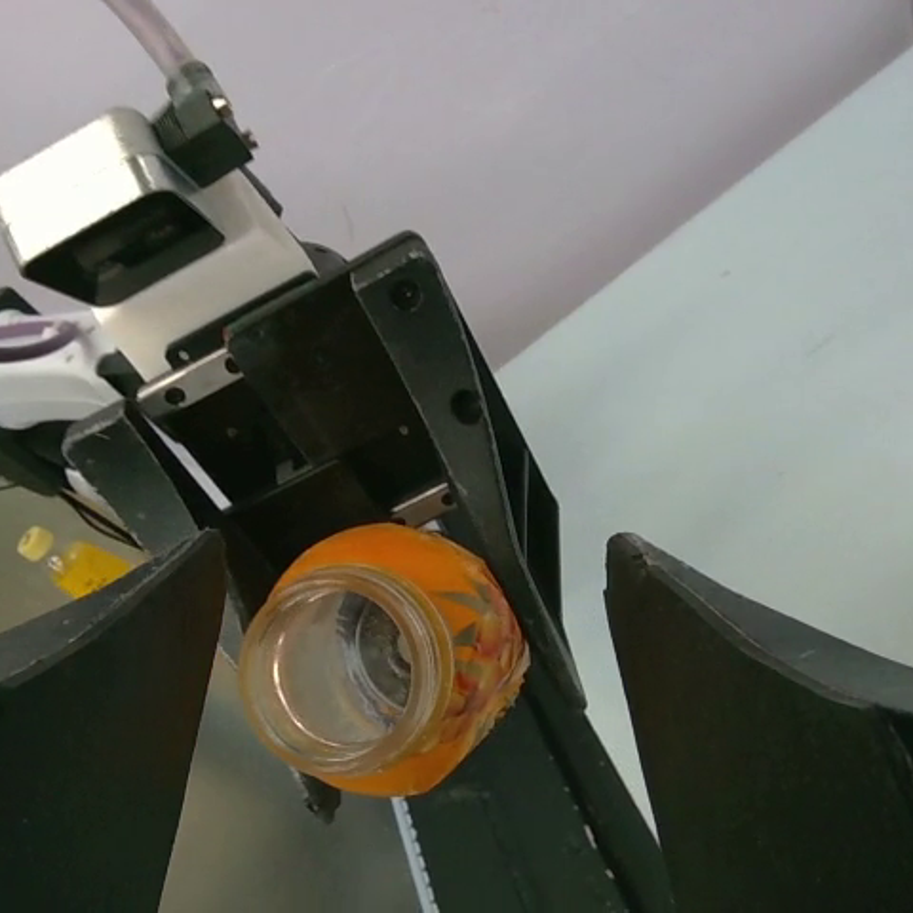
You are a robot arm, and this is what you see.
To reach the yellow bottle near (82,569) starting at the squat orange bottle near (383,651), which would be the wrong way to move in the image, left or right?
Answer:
Right
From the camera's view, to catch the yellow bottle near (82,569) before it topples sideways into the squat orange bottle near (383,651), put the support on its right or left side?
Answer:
Right
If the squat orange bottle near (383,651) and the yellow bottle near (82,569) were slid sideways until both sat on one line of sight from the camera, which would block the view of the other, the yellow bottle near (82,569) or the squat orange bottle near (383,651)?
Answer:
The squat orange bottle
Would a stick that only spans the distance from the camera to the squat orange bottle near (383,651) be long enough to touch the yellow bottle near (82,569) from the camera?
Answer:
No
